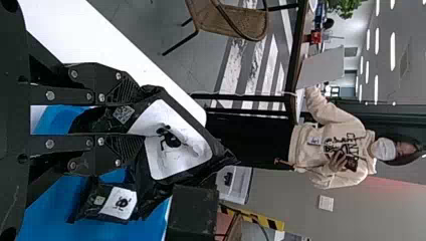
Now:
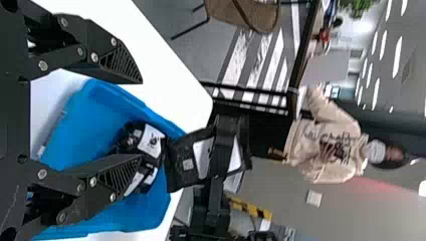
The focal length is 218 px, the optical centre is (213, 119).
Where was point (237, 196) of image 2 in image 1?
[245, 208]
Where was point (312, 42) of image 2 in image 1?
[305, 45]
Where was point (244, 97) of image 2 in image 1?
[243, 106]
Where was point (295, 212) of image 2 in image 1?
[309, 219]
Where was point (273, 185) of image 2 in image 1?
[282, 193]
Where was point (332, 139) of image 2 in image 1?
[336, 142]
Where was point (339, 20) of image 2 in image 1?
[329, 21]
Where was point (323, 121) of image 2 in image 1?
[323, 121]
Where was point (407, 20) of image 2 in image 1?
[397, 14]
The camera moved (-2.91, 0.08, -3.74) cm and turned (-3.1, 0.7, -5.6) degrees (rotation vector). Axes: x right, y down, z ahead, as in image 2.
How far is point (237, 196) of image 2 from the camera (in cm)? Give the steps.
Same point in image 1: (245, 208)
Lens distortion: small
Corrected for the turn = (245, 208) rotated by (3.1, -0.7, 5.6) degrees = (234, 197)
Shift in x = 234 − 237 = -3 px, too small to triangulate
Estimated depth ≈ 242.6 cm
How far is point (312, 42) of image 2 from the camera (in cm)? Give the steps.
Same point in image 1: (305, 45)
Lens distortion: small
Corrected for the turn = (305, 45) rotated by (3.1, -0.7, 5.6) degrees = (311, 41)
Shift in x = 311 − 312 = -1 px, too small to triangulate
Estimated depth ≈ 149.7 cm
